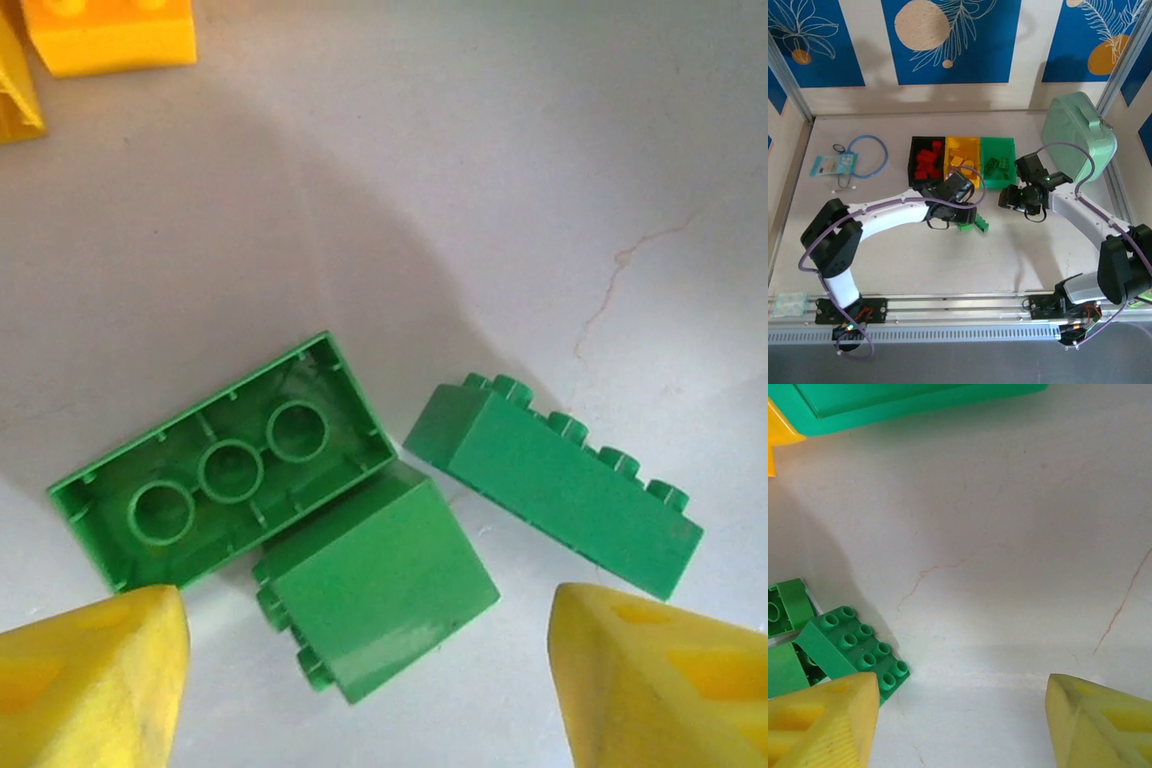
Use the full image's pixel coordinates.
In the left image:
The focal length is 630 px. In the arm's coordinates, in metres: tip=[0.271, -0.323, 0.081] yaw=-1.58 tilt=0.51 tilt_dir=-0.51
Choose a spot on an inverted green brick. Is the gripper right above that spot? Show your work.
Inverted green brick: pixel (221, 481)
Spot straight below the gripper: (328, 561)
Error right in the picture ≈ -0.019 m
Error up in the picture ≈ 0.015 m
Picture right, in the arm's axes = (cos(yaw), sin(yaw)) = (cos(-1.58), sin(-1.58)) = (-0.009, -1.000)
Picture up, in the arm's axes = (-sin(yaw), cos(yaw)) = (1.000, -0.009)
Move = error right × picture right + error up × picture up = -0.019 × (-0.009, -1.000) + 0.015 × (1.000, -0.009) = (0.015, 0.019) m
Target = tip + move = (0.271, -0.323) + (0.015, 0.019) = (0.286, -0.304) m
Distance to move = √(0.015² + 0.019²) = 0.024 m
Lined up (within 0.02 m)? 0.024 ≥ 0.02, so no
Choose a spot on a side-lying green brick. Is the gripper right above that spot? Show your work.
Side-lying green brick: pixel (381, 601)
Spot straight below the gripper: (328, 561)
Error right in the picture ≈ 0.011 m
Error up in the picture ≈ -0.009 m
Picture right, in the arm's axes = (cos(yaw), sin(yaw)) = (cos(-1.58), sin(-1.58)) = (-0.009, -1.000)
Picture up, in the arm's axes = (-sin(yaw), cos(yaw)) = (1.000, -0.009)
Move = error right × picture right + error up × picture up = 0.011 × (-0.009, -1.000) + (-0.009) × (1.000, -0.009) = (-0.009, -0.011) m
Target = tip + move = (0.271, -0.323) + (-0.009, -0.011) = (0.262, -0.334) m
Distance to move = √((-0.009)² + (-0.011)²) = 0.014 m
Lined up (within 0.02 m)? 0.014 < 0.02, so yes
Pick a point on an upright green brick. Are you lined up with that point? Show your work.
Upright green brick: pixel (557, 496)
Spot straight below the gripper: (328, 561)
Error right in the picture ≈ 0.050 m
Error up in the picture ≈ 0.009 m
Picture right, in the arm's axes = (cos(yaw), sin(yaw)) = (cos(-1.58), sin(-1.58)) = (-0.009, -1.000)
Picture up, in the arm's axes = (-sin(yaw), cos(yaw)) = (1.000, -0.009)
Move = error right × picture right + error up × picture up = 0.050 × (-0.009, -1.000) + 0.009 × (1.000, -0.009) = (0.009, -0.050) m
Target = tip + move = (0.271, -0.323) + (0.009, -0.050) = (0.280, -0.373) m
Distance to move = √(0.009² + (-0.050)²) = 0.051 m
Lined up (within 0.02 m)? 0.051 ≥ 0.02, so no
